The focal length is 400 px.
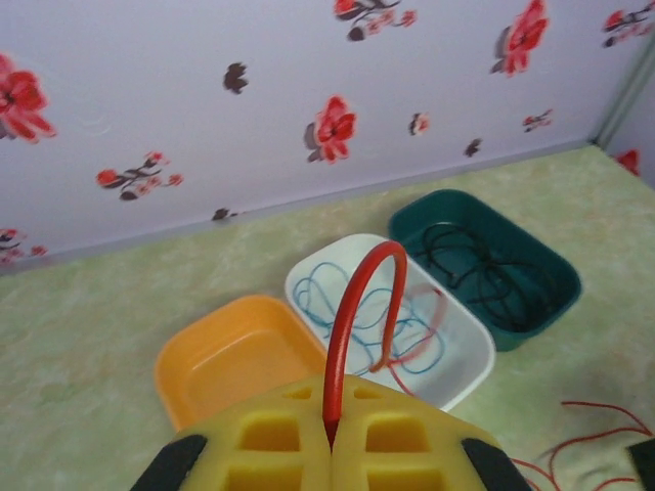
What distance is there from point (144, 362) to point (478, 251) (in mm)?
491

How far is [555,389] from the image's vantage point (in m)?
0.475

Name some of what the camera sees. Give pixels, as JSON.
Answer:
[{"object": "red cable", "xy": [355, 302]}]

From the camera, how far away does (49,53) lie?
1.478 feet

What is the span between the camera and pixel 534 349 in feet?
1.676

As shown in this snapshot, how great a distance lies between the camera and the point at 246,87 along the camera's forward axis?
54.9 cm

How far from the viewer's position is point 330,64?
56.6 cm

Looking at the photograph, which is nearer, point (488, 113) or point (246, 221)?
point (246, 221)

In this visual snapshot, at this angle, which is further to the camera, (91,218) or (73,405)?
(91,218)

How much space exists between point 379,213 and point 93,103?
0.438m

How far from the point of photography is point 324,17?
520 millimetres

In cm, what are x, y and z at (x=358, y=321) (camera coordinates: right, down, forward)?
(4.1, 10.1, 53.3)

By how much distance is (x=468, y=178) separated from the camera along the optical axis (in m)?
0.740

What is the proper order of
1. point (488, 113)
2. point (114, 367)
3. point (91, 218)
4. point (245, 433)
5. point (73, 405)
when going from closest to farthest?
point (245, 433), point (73, 405), point (114, 367), point (91, 218), point (488, 113)

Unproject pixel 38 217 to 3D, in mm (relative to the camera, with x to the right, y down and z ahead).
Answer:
(-424, -41, 584)

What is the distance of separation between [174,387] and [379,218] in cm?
39.6

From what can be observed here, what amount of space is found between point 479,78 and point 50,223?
71.2cm

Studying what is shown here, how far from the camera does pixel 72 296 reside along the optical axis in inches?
22.15
